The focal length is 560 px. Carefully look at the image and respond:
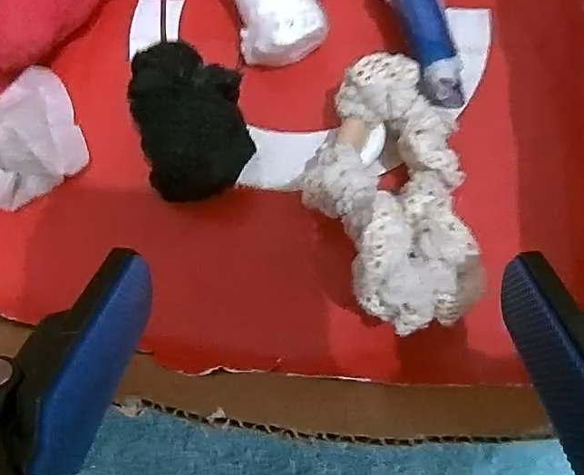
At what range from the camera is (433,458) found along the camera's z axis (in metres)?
0.152

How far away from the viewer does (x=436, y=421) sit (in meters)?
0.121

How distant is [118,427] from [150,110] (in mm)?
100

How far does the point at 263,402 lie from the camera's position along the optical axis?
13.2 cm

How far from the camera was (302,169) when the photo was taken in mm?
177

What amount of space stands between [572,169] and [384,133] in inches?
2.33

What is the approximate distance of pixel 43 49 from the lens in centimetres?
18.3

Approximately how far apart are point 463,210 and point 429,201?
33 millimetres

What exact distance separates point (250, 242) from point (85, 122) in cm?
7.8

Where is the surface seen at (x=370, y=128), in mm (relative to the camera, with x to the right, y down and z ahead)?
(23, -32, 161)

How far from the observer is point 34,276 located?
17.8 cm

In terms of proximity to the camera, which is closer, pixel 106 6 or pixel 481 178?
pixel 481 178

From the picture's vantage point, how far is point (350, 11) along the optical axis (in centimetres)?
19.2

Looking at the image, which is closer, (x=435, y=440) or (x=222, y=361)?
(x=435, y=440)

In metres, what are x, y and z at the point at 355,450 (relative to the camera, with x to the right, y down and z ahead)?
(0.018, 0.064, 0.156)

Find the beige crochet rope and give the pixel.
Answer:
(401, 187)

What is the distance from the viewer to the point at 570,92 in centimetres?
15.7

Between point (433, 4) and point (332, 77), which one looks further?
point (332, 77)
